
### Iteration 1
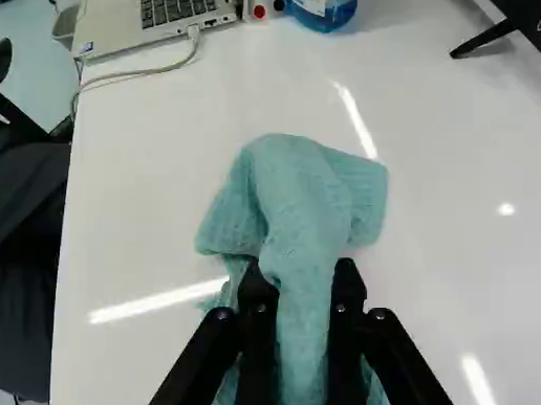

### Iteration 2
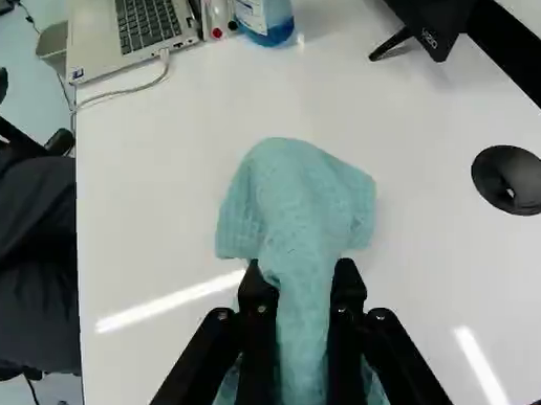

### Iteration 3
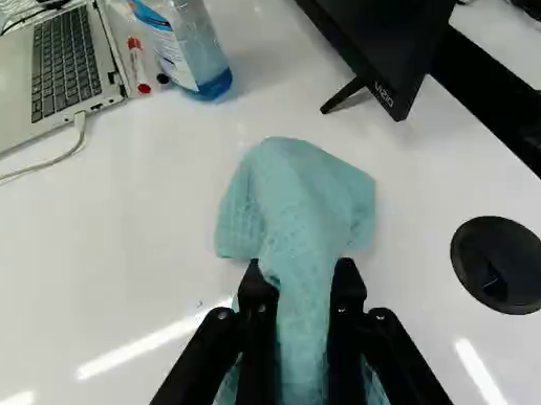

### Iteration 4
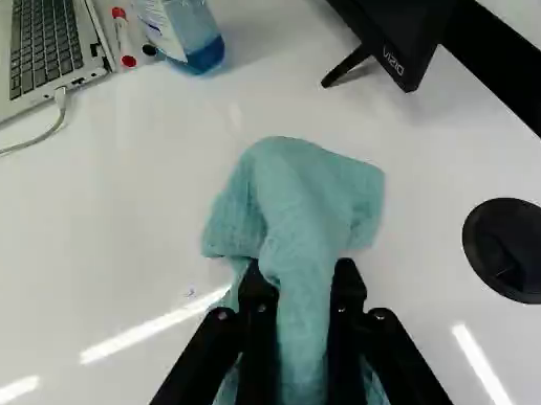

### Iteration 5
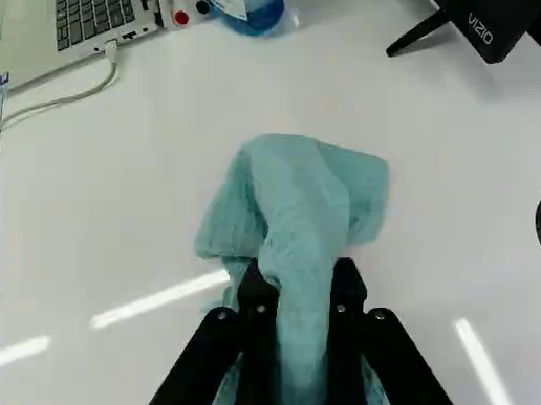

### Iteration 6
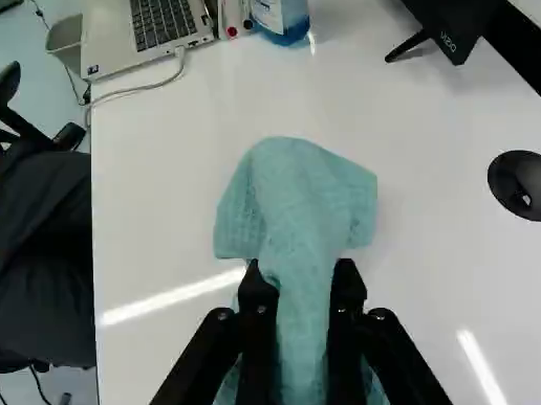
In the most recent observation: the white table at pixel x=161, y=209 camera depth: 32.2 centimeters
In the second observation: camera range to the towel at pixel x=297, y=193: 12.7 centimeters
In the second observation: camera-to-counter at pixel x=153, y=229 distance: 31.0 centimeters
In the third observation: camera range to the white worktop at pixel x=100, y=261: 27.6 centimeters
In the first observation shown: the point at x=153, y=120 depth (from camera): 29.7 centimeters
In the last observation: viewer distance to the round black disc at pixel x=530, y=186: 24.8 centimeters
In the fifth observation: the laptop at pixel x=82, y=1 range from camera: 36.2 centimeters
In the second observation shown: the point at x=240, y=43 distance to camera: 42.1 centimeters
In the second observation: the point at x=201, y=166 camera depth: 33.6 centimeters
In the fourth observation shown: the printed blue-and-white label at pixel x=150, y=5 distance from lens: 25.8 centimeters
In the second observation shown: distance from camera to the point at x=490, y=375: 19.0 centimeters
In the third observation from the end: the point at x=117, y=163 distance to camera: 29.1 centimeters
